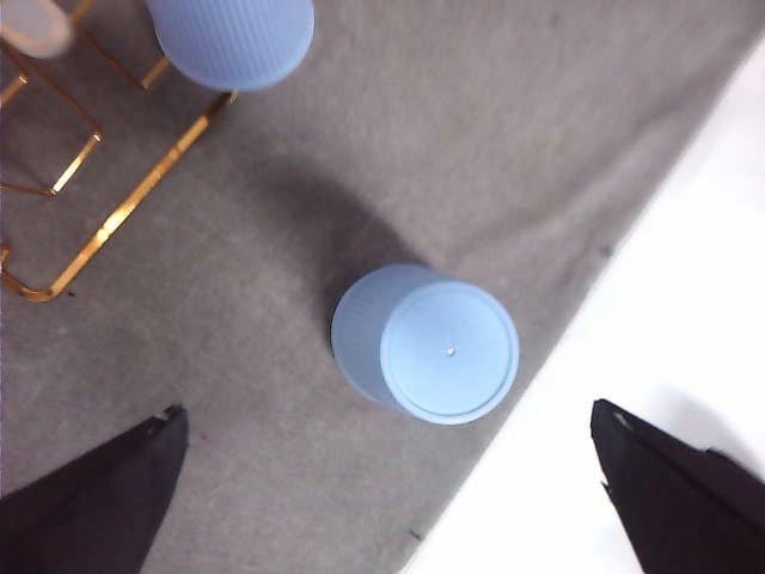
[request] Would the gripper still be short of the blue cup at [426, 346] after advancing 62 mm in the direction it points?
[reply] yes
[request] Lateral offset, tool tip to the blue cup at [426, 346]?
[reply] right: 13 mm
